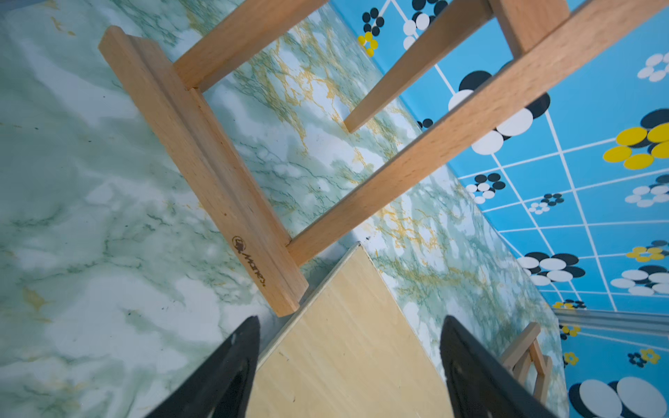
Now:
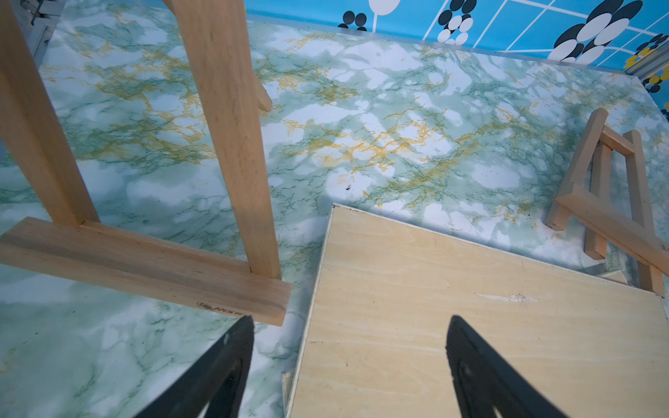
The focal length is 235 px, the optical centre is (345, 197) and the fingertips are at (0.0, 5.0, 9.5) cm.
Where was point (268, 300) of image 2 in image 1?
[289, 284]
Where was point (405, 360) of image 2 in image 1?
out of view
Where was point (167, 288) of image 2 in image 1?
[227, 203]
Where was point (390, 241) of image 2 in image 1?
[380, 309]
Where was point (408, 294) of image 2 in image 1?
[371, 369]
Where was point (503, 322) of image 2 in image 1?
out of view
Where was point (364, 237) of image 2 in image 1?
[366, 290]
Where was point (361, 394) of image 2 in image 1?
out of view
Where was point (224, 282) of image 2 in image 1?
[265, 237]
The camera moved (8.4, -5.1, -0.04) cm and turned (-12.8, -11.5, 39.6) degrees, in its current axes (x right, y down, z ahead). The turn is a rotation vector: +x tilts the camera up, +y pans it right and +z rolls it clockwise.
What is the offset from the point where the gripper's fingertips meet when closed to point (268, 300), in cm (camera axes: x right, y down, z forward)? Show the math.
In image 1: (289, 284)
Lens distortion: small
Corrected for the turn = (289, 284) rotated by (12.8, 11.5, -39.6) degrees = (382, 231)
Disparity in x = 382 - 268 = 114 px
Pixels from centre = 382 - 345 = 37 px
Depth = (focal length * move right - pixels from centre * move ahead) / disparity = (235 * 8.4 - 37 * (-0.04)) / 114 = (1974 - (-1.48)) / 114 = 1975.48 / 114 = 17.3 cm
Right of the camera ~ -5.7 cm
Down from the camera ~ 7.1 cm
From the fingertips = (right, down, depth) - fingertips = (-5.7, 7.1, 17.3) - (0.0, 5.0, 9.5) = (-5.7, 2.1, 7.8) cm
Between the fingers? no
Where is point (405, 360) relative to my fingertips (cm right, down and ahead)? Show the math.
In image 1: out of view, so can't triangulate
Estimated depth ~ 22.4 cm
Right of the camera ~ 5.7 cm
Down from the camera ~ 14.6 cm
From the fingertips = (right, down, depth) - fingertips = (5.7, 14.6, 22.4) - (0.0, 5.0, 9.5) = (5.7, 9.6, 12.9) cm
Between the fingers? no
